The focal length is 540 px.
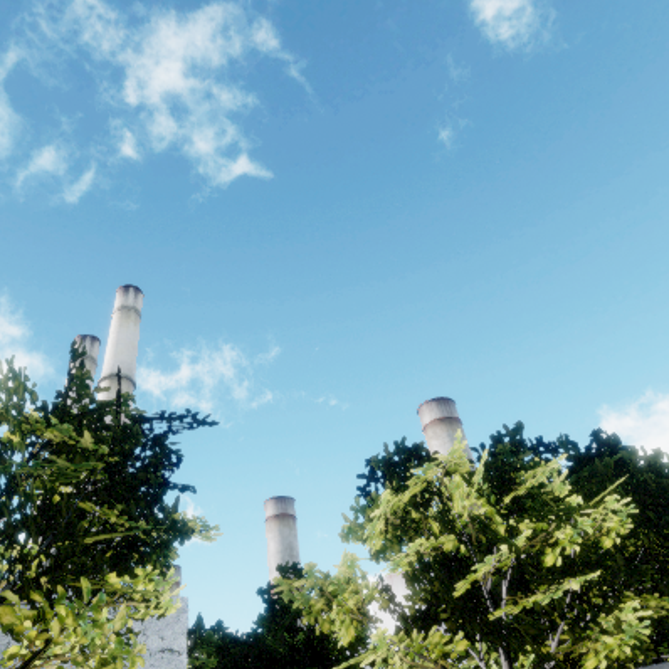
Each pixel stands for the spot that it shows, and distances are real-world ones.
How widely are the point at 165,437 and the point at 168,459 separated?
0.43 meters

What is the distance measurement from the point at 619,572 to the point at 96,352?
139 feet

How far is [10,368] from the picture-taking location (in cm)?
849

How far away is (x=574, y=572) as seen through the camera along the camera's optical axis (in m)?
8.48

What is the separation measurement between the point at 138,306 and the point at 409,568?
112ft

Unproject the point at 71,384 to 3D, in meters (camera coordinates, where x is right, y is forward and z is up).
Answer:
(-4.96, 9.85, -0.97)

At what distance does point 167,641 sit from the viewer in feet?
54.7

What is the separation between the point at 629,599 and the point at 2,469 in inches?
400

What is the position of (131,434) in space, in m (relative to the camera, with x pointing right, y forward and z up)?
(-3.45, 8.93, -1.73)

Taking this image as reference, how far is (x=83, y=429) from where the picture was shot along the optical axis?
9.45 metres

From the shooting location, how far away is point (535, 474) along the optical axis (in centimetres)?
920

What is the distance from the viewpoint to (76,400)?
382 inches

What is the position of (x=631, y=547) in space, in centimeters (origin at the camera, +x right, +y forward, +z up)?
(577, 1084, -421)

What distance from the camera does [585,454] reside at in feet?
52.2

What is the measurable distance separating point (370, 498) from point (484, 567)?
10.6ft

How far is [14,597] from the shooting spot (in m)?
8.37

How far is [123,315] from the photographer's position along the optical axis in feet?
125
